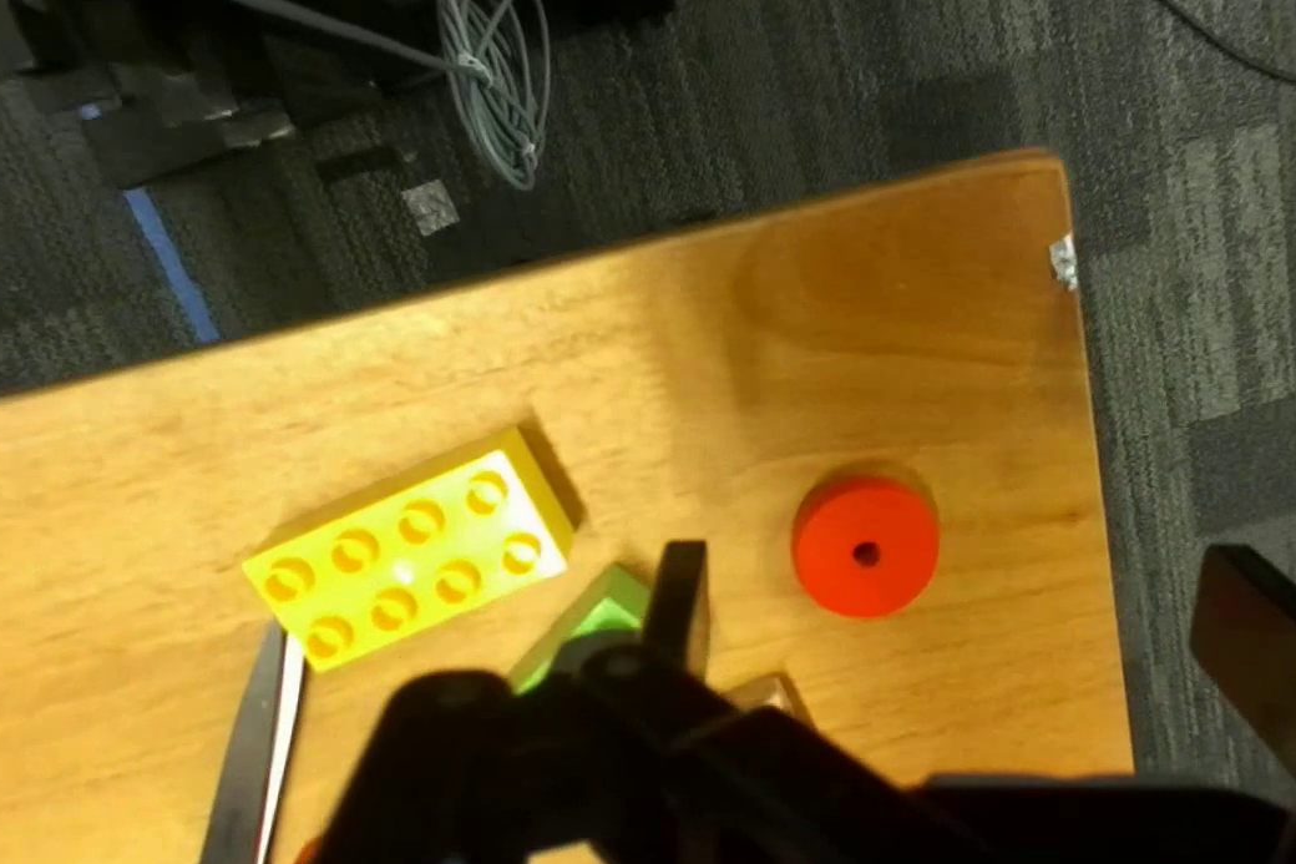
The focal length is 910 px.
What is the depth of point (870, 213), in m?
0.206
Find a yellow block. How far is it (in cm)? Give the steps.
Pixel: (406, 550)
Opposite edges: (270, 612), (555, 492)
Apparent size = √((555 − 270)² + (612 − 492)²) = 309 px
Real size ≈ 6.7 cm
Distance from the camera = focal length × real size ÷ apparent size = 910 × 6.7 ÷ 309 = 19.7 cm
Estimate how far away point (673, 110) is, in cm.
102.7
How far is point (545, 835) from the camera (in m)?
0.113
